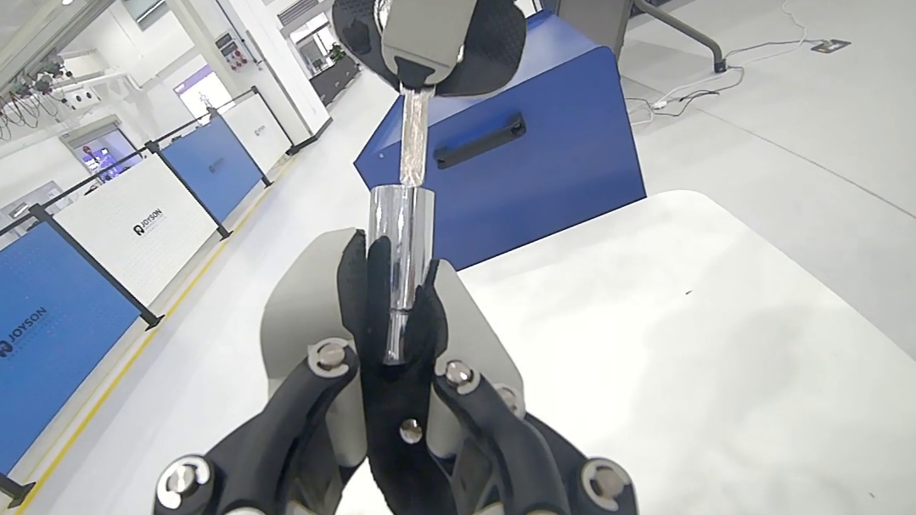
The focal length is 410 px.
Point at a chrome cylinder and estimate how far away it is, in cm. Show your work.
Pixel: (401, 213)
Endpoints: (393, 363), (402, 185)
Apparent span = √((402 - 393)² + (363 - 185)²) = 178 px
Actual span ≈ 5.0 cm
Depth = focal length × actual span / apparent span = 410 × 5.0 / 178 = 11.5 cm
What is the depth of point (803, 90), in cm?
158.3
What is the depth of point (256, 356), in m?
2.068
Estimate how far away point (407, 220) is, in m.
0.117
